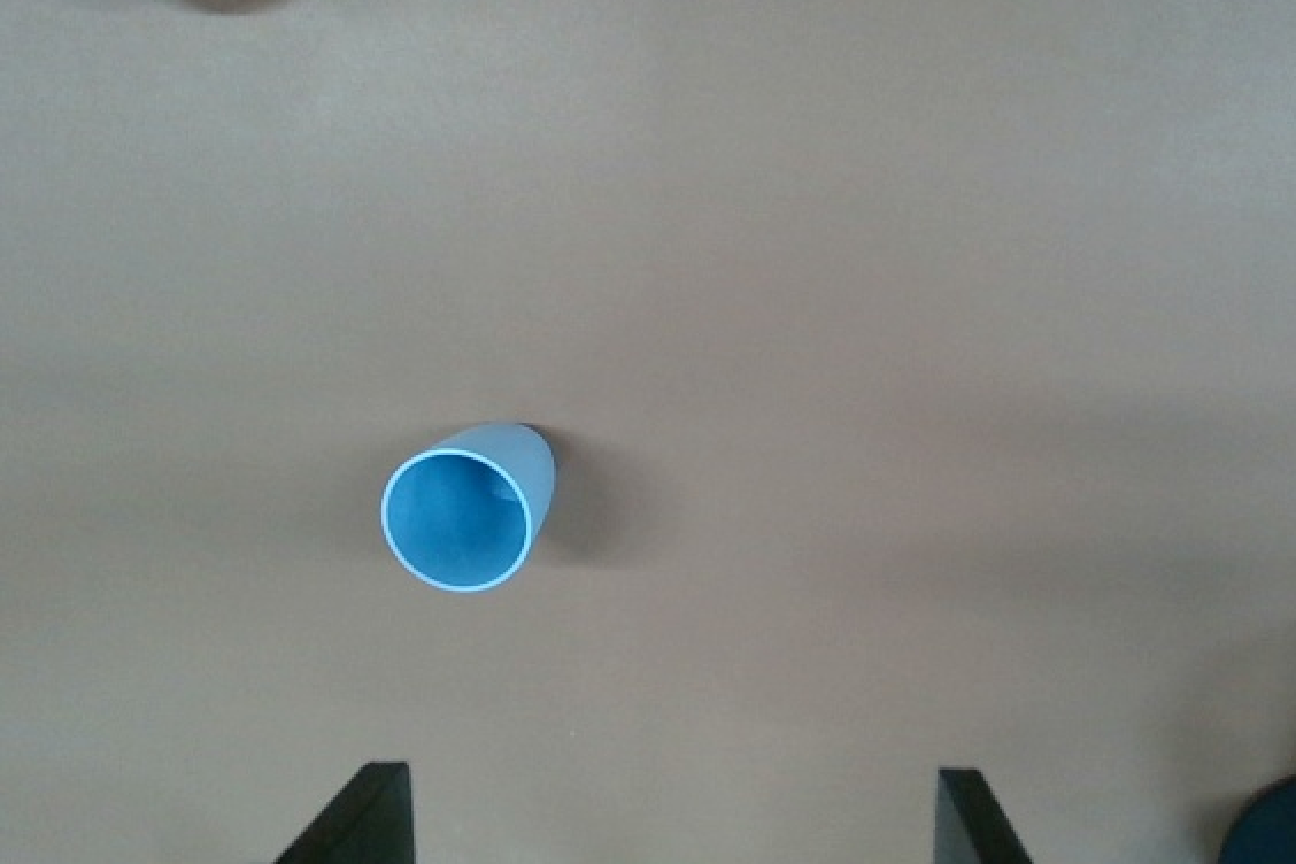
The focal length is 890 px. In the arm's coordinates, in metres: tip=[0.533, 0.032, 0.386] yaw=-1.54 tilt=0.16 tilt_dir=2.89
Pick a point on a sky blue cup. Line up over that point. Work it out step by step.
Sky blue cup: pixel (467, 502)
Going straight down, the gripper lands at: (743, 395)
Offset right in the picture ~ -0.164 m
Offset up in the picture ~ -0.058 m
Picture right, in the arm's axes = (cos(yaw), sin(yaw)) = (cos(-1.54), sin(-1.54)) = (0.031, -1.000)
Picture up, in the arm's axes = (-sin(yaw), cos(yaw)) = (1.000, 0.031)
Move = offset right * picture right + offset up * picture up = -0.164 * (0.031, -1.000) + (-0.058) * (1.000, 0.031) = (-0.063, 0.162) m
Target = tip + move = (0.533, 0.032) + (-0.063, 0.162) = (0.470, 0.194) m
Distance to move = sqrt((-0.063)**2 + 0.162**2) = 0.174 m
Lined up before the move (within 0.02 m)? 0.174 >= 0.02, so no
